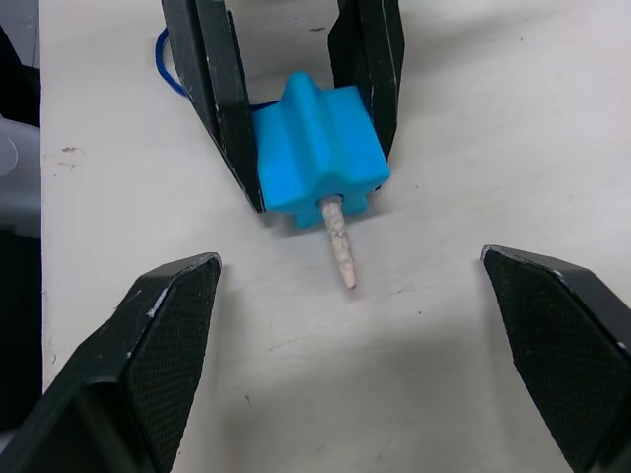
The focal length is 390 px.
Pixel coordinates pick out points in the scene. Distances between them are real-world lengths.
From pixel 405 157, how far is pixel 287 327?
63 mm

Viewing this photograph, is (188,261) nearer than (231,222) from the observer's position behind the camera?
Yes

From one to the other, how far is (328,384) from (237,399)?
0.024 meters

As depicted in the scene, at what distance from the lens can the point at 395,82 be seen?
10.5cm

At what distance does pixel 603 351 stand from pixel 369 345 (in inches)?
2.08

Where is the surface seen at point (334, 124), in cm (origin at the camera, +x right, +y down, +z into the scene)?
(0.5, -2.8, 10.1)

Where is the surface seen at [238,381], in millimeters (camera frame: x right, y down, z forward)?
(-20, 38, 99)

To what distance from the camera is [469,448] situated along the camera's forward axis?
9.0 cm

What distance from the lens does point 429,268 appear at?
0.108 m

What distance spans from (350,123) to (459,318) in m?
0.059

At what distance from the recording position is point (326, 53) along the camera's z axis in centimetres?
13.0

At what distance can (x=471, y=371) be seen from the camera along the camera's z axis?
0.097m

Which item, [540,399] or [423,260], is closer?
[540,399]

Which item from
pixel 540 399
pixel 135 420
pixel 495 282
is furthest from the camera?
pixel 495 282

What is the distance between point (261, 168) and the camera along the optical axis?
0.330ft

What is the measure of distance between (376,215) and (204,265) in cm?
5.2

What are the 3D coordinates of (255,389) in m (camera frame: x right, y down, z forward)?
(-0.015, 0.040, 0.099)

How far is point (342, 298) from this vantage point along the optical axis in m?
0.106

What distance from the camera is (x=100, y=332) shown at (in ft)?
0.208

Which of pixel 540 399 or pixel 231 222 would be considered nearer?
pixel 540 399

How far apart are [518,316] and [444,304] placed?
0.019 meters

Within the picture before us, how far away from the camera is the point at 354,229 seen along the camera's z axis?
113 millimetres

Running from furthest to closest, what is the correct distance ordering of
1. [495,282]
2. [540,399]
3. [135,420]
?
[495,282] > [540,399] > [135,420]
